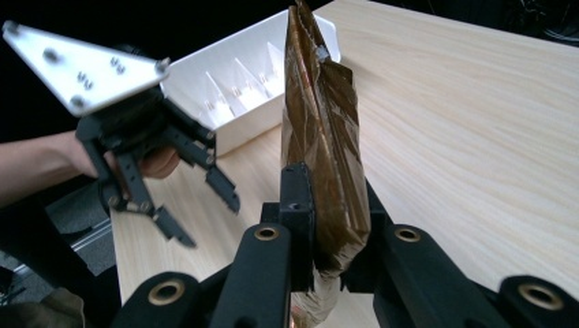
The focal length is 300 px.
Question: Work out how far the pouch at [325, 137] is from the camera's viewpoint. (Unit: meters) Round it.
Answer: 0.08

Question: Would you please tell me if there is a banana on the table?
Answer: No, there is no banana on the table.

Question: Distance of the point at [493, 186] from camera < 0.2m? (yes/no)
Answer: No

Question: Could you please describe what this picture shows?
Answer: A black gripper holds a shiny brown wrapped package over a light wooden table, with a white divided container behind it and a person's hand holding another black gripper on the left.

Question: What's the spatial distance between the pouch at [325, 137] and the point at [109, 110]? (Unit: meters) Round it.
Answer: 0.21

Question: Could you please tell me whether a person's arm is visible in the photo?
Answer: Yes, a person's arm is visible on the left side.

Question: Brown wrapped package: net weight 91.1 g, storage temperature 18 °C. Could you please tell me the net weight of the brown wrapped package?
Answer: The net weight of the brown wrapped package is 91.1 g.

